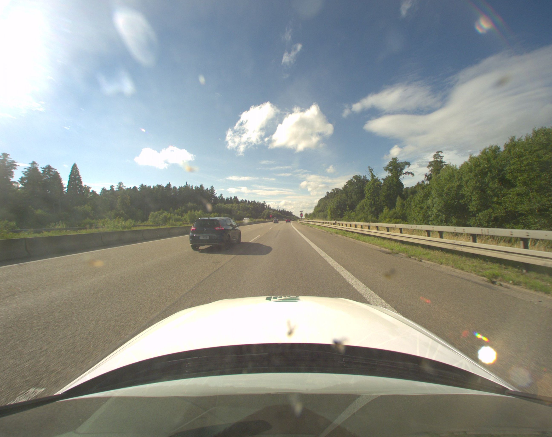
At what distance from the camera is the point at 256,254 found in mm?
8911

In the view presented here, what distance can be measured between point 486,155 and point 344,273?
97.0ft

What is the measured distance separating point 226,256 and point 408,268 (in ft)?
21.2

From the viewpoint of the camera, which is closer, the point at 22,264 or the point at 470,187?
the point at 22,264

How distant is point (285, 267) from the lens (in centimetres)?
647

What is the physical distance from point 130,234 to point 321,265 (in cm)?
1427

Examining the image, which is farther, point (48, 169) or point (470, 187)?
point (48, 169)

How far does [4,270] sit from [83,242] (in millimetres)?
5017

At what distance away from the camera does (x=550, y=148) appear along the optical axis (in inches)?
701

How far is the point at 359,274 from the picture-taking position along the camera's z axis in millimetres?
5550

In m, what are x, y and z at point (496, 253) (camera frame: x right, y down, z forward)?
(5.56, 0.91, 5.29)

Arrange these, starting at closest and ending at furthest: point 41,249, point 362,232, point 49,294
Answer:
point 49,294 < point 41,249 < point 362,232

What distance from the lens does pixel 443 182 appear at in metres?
24.5

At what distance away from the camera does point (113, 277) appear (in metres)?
5.54

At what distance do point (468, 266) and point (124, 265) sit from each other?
10.7 m

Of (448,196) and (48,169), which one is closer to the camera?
(448,196)

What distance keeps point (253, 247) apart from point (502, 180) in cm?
2730

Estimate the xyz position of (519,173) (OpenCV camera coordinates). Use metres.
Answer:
(21.74, -3.93, 18.77)

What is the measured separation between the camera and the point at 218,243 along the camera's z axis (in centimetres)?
852

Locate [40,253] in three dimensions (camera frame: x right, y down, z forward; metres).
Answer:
(-10.47, 1.55, 9.03)

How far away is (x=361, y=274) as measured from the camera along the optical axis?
551 centimetres

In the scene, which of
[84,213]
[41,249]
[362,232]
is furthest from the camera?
[84,213]

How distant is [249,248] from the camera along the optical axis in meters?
11.0
